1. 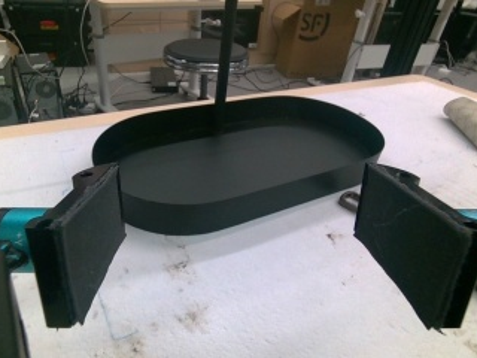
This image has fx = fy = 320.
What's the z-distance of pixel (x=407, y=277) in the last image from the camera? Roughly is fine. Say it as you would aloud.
Nine centimetres
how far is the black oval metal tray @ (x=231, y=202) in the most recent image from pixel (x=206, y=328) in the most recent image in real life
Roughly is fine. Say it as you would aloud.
Nine centimetres
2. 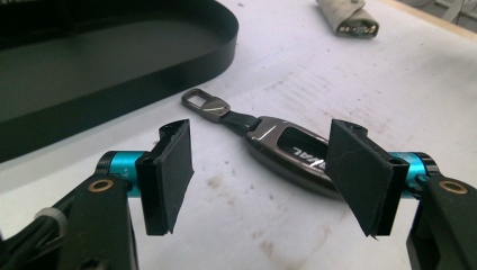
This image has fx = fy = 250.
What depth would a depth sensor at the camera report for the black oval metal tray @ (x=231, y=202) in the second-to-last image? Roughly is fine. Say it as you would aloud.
Twenty-four centimetres
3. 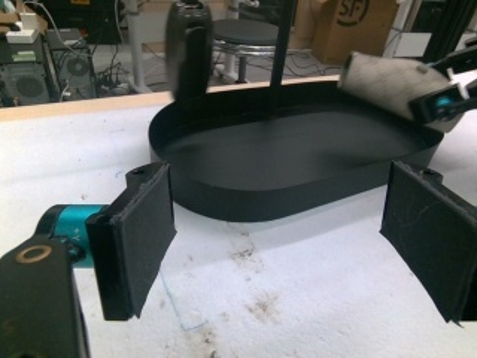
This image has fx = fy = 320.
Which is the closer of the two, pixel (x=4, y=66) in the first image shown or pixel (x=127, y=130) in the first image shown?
Pixel (x=127, y=130) in the first image shown
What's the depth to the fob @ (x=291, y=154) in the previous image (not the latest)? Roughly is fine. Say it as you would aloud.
Seventeen centimetres
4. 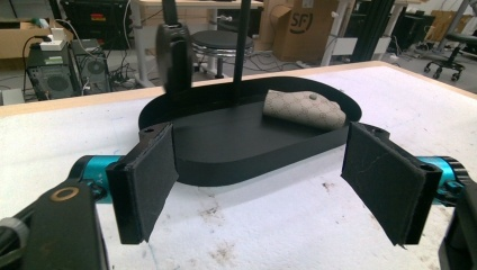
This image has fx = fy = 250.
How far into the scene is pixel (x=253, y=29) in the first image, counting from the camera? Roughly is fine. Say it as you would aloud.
Two hundred ninety centimetres
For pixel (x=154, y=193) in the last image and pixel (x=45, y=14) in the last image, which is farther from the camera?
Pixel (x=45, y=14) in the last image
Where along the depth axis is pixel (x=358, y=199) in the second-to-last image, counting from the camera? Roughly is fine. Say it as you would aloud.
Twenty-six centimetres
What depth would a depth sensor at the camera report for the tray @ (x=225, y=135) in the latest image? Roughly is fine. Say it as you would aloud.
Thirty centimetres
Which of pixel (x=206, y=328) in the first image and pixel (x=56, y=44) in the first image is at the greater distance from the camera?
Pixel (x=56, y=44) in the first image
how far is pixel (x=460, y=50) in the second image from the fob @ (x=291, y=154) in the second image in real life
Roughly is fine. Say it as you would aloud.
Thirty-seven centimetres
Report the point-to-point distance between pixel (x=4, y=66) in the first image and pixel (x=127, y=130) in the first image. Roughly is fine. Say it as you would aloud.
One hundred thirty-five centimetres
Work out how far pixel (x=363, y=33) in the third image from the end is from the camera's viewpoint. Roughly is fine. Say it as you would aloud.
Thirty-three centimetres
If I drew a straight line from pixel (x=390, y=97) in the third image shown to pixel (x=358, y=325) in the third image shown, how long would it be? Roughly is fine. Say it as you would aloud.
Twenty-one centimetres
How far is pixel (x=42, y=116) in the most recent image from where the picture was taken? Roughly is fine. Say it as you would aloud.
Thirty centimetres
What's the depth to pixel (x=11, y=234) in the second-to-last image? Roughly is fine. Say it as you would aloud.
Twenty-one centimetres
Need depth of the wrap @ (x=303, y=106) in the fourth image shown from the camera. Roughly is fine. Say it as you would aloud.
Thirty-two centimetres
